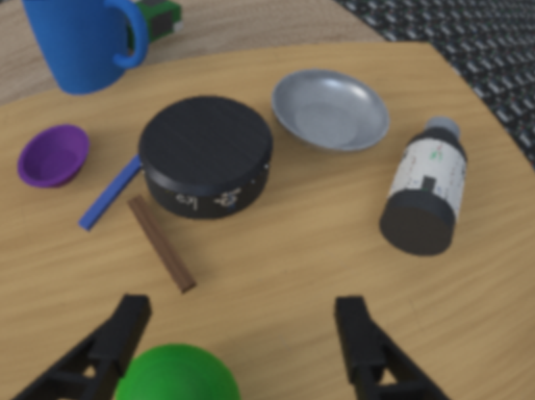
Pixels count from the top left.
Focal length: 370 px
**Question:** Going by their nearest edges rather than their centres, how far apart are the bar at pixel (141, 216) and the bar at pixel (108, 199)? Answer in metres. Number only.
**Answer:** 0.012

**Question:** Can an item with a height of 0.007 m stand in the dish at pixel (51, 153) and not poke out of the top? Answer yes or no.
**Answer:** Yes

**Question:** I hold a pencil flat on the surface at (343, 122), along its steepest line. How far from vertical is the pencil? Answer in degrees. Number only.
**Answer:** 89

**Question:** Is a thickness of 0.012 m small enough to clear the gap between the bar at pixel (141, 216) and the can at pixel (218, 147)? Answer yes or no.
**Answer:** No

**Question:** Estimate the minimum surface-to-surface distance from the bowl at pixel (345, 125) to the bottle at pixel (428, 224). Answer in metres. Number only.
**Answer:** 0.017

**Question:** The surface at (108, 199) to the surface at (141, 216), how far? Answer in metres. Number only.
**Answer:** 0.029

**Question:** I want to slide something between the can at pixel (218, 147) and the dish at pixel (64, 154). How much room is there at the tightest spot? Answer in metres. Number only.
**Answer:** 0.040

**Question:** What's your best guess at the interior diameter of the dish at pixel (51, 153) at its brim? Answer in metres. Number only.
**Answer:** 0.048

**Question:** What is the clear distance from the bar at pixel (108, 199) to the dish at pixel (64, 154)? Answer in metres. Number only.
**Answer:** 0.024

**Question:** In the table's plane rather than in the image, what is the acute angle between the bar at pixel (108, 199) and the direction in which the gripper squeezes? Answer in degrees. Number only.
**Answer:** 63

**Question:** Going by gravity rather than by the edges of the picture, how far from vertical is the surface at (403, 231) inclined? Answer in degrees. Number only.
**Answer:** 0

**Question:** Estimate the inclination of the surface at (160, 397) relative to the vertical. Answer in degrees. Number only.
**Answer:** 83

